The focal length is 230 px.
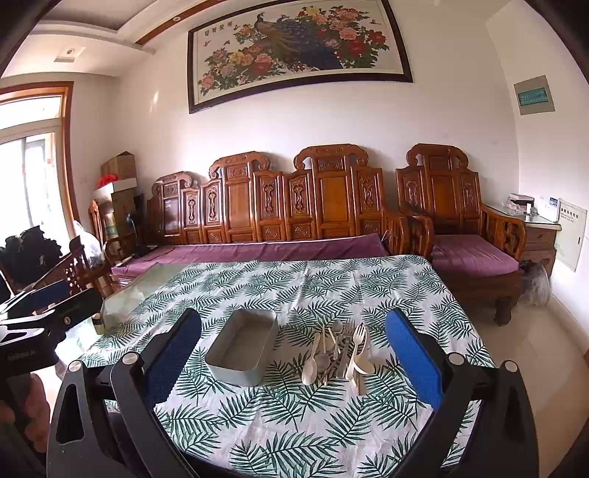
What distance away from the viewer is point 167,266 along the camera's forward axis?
3.536ft

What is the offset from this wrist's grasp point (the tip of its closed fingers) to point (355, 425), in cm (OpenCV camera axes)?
(10.4, 26.4, 15.6)

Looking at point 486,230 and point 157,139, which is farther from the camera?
point 157,139

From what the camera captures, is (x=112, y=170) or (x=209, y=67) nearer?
(x=209, y=67)

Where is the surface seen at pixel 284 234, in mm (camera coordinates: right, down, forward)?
(-64, -97, 1621)

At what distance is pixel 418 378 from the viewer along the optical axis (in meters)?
0.072

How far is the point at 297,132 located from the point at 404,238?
108.0 cm

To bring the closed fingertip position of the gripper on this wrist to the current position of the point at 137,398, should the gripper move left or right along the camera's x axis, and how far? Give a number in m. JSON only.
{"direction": "left", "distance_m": 0.050}

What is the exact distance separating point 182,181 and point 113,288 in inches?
44.82

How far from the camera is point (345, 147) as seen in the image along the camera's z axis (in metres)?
1.423

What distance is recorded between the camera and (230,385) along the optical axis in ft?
1.307

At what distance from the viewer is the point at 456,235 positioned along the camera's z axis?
1272 mm

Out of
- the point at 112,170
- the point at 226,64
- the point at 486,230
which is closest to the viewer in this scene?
the point at 486,230

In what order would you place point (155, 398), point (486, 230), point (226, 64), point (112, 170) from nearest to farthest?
point (155, 398) → point (486, 230) → point (226, 64) → point (112, 170)

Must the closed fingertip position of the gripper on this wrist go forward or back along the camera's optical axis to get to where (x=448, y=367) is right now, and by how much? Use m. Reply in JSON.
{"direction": "back", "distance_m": 0.067}

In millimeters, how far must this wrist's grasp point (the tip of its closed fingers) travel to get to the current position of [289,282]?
675

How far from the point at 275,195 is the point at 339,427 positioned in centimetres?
149.7

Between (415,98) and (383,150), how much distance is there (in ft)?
1.676

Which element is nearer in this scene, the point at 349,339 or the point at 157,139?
the point at 349,339

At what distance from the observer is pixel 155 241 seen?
189.2cm

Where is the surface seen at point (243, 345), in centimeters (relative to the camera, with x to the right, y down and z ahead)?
(-12.4, 24.0, 51.6)

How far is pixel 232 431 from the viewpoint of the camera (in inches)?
11.44

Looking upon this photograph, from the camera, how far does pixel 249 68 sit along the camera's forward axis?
1.343 meters

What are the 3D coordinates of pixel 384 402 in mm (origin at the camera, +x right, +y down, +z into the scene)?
(165, 281, 319)

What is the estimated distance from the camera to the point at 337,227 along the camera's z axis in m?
1.531

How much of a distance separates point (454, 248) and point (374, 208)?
0.603m

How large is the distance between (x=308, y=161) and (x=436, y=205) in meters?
0.962
